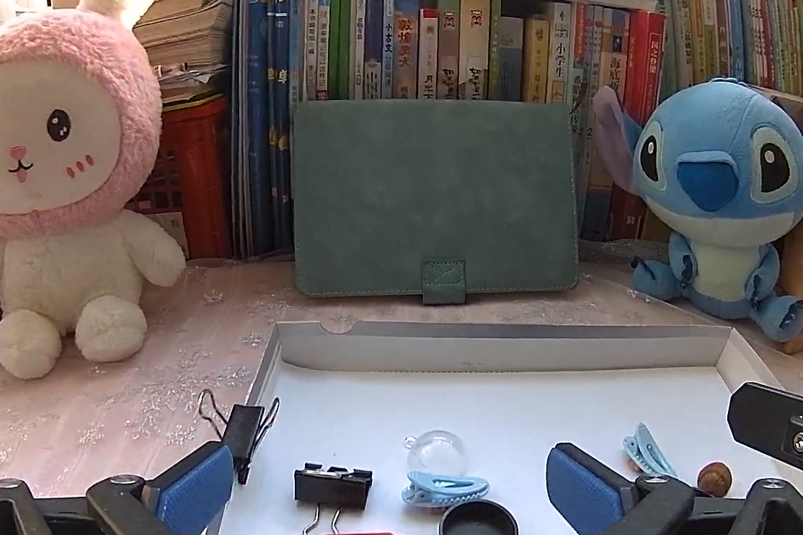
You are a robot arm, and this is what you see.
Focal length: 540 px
**I'm curious how wide the green case near (438, 200) is.**
21.7 centimetres.

**Work out which of the green case near (438, 200) and the blue plush near (719, 161) is closer to the camera.**
The blue plush.

